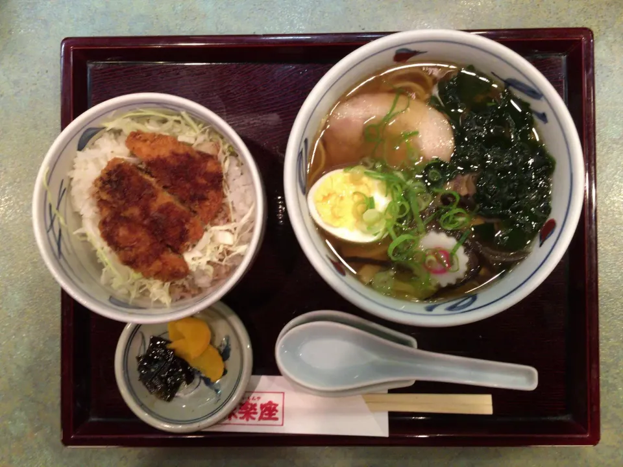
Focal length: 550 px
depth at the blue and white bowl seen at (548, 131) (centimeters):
34.9
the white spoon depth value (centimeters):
40.7
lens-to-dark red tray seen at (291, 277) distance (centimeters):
41.9
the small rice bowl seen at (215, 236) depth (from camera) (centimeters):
38.8
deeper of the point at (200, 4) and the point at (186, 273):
point at (200, 4)
